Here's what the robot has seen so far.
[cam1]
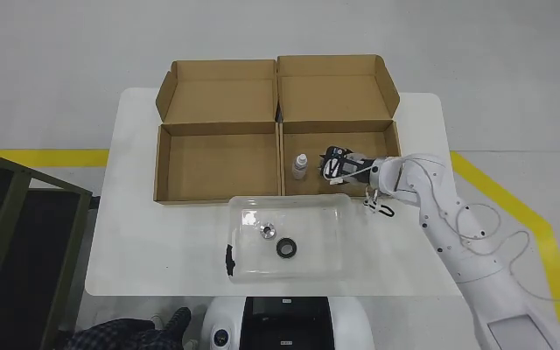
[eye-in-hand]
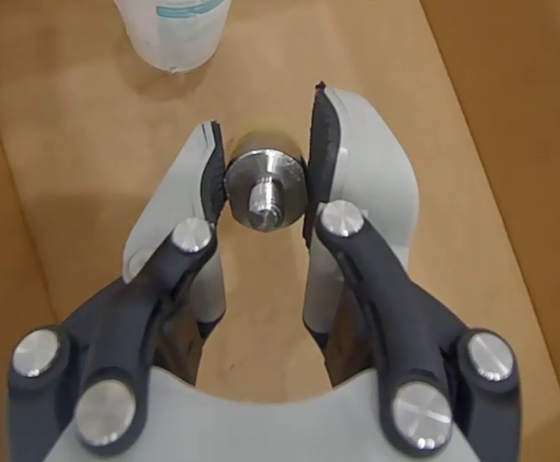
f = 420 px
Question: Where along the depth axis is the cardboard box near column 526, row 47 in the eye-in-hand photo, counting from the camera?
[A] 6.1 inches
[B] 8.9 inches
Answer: [A] 6.1 inches

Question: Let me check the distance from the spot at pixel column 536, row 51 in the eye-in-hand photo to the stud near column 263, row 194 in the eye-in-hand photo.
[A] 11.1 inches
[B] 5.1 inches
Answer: [B] 5.1 inches

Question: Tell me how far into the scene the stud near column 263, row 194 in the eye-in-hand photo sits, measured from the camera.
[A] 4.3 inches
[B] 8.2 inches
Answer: [A] 4.3 inches

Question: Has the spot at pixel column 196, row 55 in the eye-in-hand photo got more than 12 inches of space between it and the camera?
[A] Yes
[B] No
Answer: [B] No

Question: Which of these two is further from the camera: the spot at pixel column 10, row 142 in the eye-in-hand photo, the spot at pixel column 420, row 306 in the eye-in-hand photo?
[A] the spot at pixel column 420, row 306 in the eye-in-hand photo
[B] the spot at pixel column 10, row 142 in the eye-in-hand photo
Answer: [B] the spot at pixel column 10, row 142 in the eye-in-hand photo

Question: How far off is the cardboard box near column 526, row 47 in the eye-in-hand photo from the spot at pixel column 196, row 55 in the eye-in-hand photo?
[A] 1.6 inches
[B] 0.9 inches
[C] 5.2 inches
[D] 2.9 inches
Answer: [C] 5.2 inches

